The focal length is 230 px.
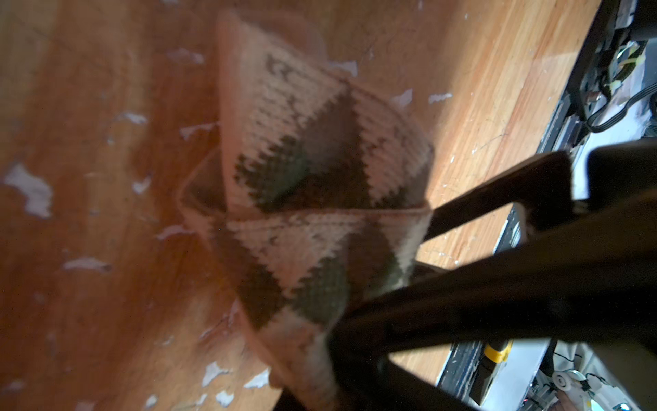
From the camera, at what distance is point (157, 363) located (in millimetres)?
77

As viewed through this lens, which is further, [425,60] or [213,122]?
[425,60]

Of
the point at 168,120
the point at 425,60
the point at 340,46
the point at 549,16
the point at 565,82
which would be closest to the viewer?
the point at 168,120

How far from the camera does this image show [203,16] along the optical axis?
2.42 inches

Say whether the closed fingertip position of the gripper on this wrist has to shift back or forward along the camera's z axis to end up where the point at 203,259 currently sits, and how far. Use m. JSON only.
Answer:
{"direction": "back", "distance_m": 0.017}

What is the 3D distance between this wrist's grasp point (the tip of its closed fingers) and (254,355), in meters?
0.034

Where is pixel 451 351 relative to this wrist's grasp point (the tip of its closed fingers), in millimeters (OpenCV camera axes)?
(114, 87, 128)

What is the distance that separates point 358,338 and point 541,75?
0.734 feet

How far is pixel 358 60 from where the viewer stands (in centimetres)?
8.9

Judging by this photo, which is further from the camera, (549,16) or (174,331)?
(549,16)

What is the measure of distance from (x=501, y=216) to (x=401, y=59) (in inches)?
6.52

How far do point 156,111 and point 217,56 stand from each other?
22 mm

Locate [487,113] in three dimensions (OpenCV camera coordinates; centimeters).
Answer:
(9.8, -5.0, 14.6)

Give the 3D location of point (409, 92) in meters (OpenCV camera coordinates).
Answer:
(0.035, -0.046, 0.106)

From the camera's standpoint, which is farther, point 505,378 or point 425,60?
point 505,378

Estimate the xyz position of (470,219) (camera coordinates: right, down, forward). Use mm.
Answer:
(53, 8, 90)

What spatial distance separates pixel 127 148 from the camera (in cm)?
6.0

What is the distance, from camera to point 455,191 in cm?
14.9

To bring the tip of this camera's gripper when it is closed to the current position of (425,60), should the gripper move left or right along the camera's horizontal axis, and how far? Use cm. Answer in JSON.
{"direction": "right", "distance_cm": 4.3}

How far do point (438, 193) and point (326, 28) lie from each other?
4.06 inches

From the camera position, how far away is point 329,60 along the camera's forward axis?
0.272ft

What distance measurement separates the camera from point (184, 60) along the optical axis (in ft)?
0.203

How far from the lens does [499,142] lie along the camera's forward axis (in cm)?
16.3

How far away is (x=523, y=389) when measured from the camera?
49.2 centimetres

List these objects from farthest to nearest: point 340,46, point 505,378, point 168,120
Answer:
point 505,378 > point 340,46 > point 168,120

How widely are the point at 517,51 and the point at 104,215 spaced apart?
21.7cm
